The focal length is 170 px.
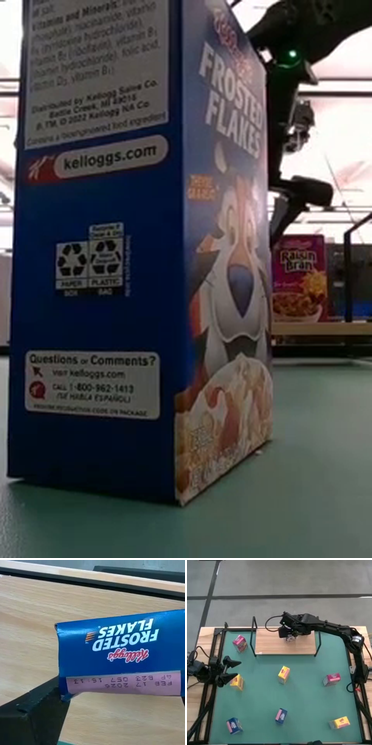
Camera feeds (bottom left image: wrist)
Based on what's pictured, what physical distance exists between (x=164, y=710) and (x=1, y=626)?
0.792 feet

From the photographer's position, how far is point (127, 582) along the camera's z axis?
24.3 cm

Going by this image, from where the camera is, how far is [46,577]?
272 millimetres

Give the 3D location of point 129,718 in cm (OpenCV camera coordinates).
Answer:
(4.5, 7.9, 19.7)

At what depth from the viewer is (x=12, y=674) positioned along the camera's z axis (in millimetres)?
237

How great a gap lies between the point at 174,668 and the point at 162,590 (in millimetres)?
200

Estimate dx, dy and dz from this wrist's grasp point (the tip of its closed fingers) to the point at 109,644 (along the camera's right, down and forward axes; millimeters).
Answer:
(-17, -23, -34)

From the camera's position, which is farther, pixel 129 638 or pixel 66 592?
pixel 66 592

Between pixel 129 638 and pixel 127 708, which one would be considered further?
pixel 127 708

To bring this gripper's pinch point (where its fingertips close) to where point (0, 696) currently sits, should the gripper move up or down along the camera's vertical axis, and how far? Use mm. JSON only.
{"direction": "down", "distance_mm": 40}

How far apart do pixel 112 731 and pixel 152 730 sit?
1.89 inches

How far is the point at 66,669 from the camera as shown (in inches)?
3.10

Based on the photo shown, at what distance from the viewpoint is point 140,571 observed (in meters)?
0.599

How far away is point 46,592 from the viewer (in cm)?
23.5

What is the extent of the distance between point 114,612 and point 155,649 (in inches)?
6.01

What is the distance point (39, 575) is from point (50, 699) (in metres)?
0.252

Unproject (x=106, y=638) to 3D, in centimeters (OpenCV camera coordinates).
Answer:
(0.7, -0.6, 7.4)

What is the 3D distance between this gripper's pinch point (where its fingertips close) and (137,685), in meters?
0.038

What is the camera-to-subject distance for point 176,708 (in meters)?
0.184

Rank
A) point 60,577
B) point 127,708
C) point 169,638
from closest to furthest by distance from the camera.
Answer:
point 169,638, point 127,708, point 60,577

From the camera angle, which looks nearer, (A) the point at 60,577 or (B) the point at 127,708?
(B) the point at 127,708

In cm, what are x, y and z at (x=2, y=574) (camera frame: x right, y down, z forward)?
(-14.0, -12.4, 28.1)

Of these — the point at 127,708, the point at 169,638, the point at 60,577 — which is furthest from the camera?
the point at 60,577

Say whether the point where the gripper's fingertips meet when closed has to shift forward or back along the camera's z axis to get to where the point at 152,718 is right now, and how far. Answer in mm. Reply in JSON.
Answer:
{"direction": "forward", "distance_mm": 83}

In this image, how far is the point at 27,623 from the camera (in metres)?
0.238

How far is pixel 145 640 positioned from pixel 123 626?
1.2 centimetres

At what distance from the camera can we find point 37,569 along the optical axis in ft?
0.917
